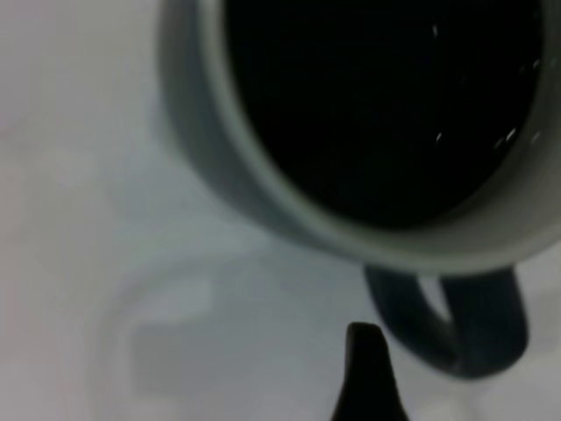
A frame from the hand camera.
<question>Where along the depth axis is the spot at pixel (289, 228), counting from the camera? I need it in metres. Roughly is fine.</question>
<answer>0.19m</answer>
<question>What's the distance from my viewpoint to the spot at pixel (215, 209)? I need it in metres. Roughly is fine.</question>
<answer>0.18m</answer>
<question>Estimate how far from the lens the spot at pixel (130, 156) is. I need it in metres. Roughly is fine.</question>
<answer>0.18m</answer>
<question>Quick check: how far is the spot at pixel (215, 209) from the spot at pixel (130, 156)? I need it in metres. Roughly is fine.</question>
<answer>0.03m</answer>
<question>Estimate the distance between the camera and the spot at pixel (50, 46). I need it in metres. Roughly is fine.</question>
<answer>0.17m</answer>
